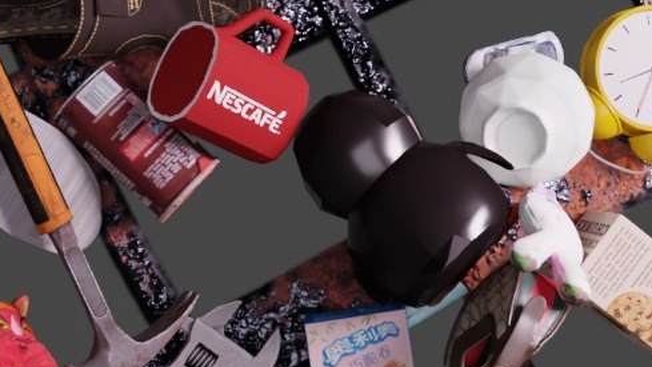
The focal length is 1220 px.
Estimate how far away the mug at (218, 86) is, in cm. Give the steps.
Endpoints: (166, 45), (306, 110)
Physical size ~ 12.4 cm
Apparent size = sqrt((306 - 166)**2 + (110 - 45)**2) = 154 px
Distance = focal length * physical size / apparent size = 1220 * 12.4 / 154 = 98.2 cm
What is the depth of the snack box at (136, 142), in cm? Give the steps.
Endpoints: (78, 86), (193, 193)
Physical size ~ 12.8 cm
Apparent size = sqrt((193 - 78)**2 + (193 - 86)**2) = 157 px
Distance = focal length * physical size / apparent size = 1220 * 12.8 / 157 = 99.5 cm
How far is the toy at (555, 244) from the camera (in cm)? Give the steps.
Endpoints: (519, 202), (589, 299)
Physical size ~ 9.5 cm
Apparent size = sqrt((589 - 519)**2 + (299 - 202)**2) = 120 px
Distance = focal length * physical size / apparent size = 1220 * 9.5 / 120 = 96.6 cm
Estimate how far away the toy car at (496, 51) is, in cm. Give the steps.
Endpoints: (464, 65), (562, 46)
Physical size ~ 8.6 cm
Apparent size = sqrt((562 - 464)**2 + (65 - 46)**2) = 100 px
Distance = focal length * physical size / apparent size = 1220 * 8.6 / 100 = 104.9 cm
